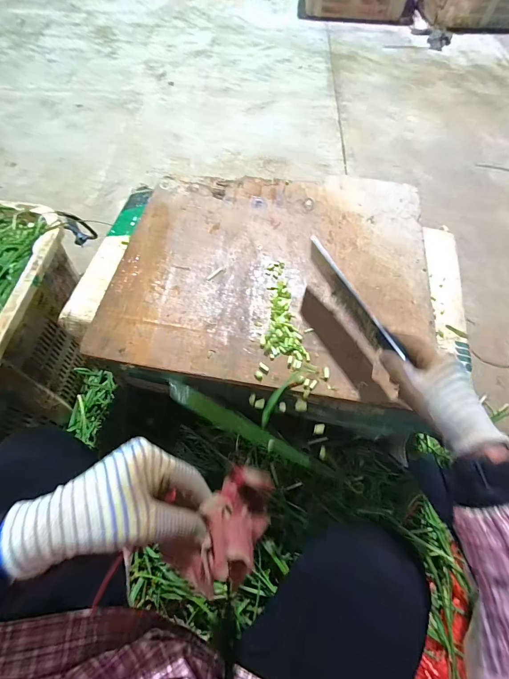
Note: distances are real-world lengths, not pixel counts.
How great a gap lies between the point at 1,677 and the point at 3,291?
52.8cm

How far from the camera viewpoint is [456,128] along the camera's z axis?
4.904ft

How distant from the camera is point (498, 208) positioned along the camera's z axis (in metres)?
1.225

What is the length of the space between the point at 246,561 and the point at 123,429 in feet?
1.788

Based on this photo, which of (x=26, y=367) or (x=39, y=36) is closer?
(x=26, y=367)

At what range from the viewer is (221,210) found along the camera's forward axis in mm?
619

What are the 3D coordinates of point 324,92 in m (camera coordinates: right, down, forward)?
(0.353, -1.254, 1.642)

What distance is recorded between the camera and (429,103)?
159.8 cm

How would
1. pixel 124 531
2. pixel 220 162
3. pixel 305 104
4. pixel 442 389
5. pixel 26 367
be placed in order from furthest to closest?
pixel 305 104 → pixel 220 162 → pixel 26 367 → pixel 442 389 → pixel 124 531

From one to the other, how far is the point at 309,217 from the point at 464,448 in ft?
1.545

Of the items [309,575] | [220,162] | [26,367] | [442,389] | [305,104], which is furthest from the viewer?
[305,104]

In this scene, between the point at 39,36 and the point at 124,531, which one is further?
the point at 39,36

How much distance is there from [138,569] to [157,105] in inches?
70.24

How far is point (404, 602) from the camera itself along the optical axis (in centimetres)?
39.0

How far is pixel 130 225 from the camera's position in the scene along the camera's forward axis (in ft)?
2.004

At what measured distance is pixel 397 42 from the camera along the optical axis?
2035mm

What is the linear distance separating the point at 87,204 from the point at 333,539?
1336 mm

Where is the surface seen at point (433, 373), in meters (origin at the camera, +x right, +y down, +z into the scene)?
(0.191, 0.036, 0.345)

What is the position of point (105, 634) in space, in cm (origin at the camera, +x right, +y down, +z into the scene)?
(-16.5, 32.6, 35.9)

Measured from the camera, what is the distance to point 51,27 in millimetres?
1949

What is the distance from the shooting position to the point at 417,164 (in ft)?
4.498

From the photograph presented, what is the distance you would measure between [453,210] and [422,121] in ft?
1.961

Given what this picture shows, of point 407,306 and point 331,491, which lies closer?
point 407,306
